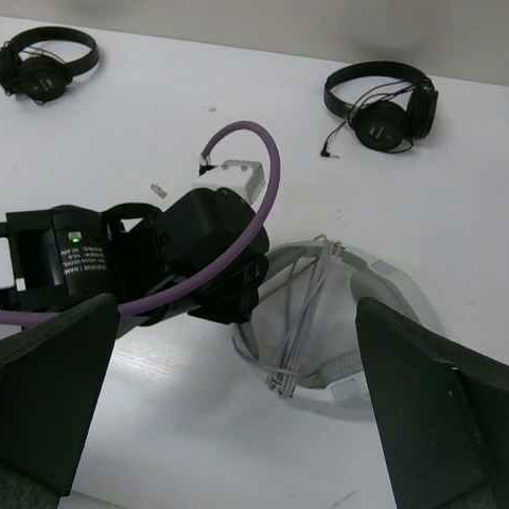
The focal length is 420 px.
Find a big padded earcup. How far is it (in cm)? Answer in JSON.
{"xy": [380, 124], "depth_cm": 57.2}
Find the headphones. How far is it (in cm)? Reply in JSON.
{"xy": [40, 76], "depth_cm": 65.3}
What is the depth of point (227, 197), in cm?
29.3
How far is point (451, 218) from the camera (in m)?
0.557
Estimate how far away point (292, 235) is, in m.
0.562
